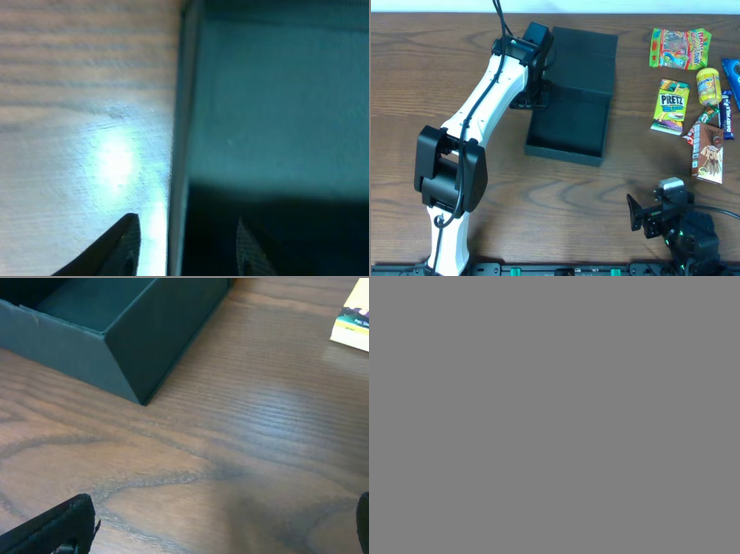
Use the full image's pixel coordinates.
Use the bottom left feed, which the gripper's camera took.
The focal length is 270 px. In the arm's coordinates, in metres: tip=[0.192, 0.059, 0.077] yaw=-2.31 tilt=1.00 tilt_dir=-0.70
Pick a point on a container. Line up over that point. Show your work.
Container: pixel (124, 325)
Going straight down, the gripper lands at: (230, 546)
Gap right in the picture ≈ -0.064 m
Gap up in the picture ≈ 0.119 m
Picture right, in the arm's axes = (cos(yaw), sin(yaw)) = (cos(-2.31), sin(-2.31)) = (-0.674, -0.739)
Picture up, in the arm's axes = (-sin(yaw), cos(yaw)) = (0.739, -0.674)
Move = gap right · picture right + gap up · picture up = -0.064 · (-0.674, -0.739) + 0.119 · (0.739, -0.674) = (0.131, -0.033) m
Target = tip + move = (0.192, 0.059) + (0.131, -0.033) = (0.323, 0.026) m
Distance to move = √(0.131² + (-0.033)²) = 0.135 m
Lined up before the move (within 0.02 m)? 0.135 ≥ 0.02, so no
